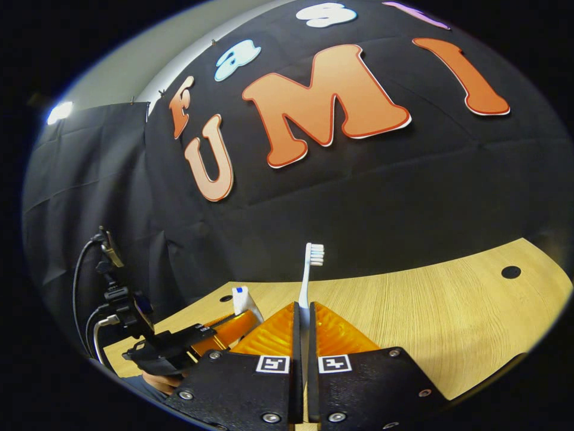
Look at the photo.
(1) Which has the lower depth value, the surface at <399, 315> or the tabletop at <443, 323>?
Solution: tabletop at <443, 323>
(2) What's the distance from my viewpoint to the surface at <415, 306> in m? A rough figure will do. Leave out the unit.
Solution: 0.27
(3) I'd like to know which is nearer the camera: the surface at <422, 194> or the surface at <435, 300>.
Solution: surface at <435, 300>
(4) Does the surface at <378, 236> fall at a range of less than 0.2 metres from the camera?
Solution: nope
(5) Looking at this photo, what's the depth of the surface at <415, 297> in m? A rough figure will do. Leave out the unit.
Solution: 0.29
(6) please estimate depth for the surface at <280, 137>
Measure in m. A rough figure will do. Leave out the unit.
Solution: 0.43
